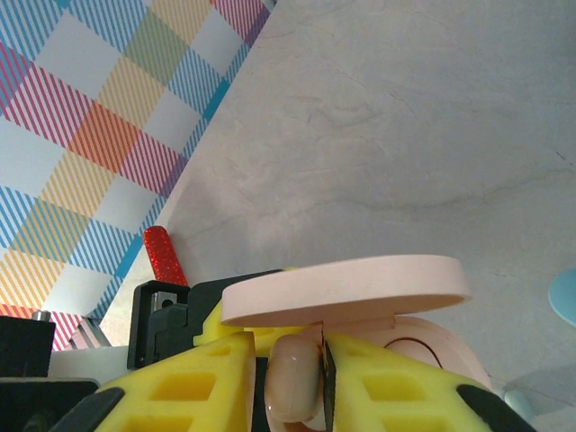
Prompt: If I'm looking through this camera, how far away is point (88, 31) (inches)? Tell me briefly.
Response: The distance between the lens and point (88, 31) is 21 in.

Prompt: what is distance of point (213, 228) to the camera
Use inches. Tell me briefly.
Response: The depth of point (213, 228) is 21 in.

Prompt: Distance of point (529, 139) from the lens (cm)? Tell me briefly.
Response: Point (529, 139) sits 32 cm from the camera.

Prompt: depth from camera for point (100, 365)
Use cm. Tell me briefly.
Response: The distance between the lens and point (100, 365) is 13 cm.

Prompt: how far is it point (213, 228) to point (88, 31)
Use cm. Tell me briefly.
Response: distance from point (213, 228) to point (88, 31) is roughly 35 cm

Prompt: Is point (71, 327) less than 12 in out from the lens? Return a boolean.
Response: false

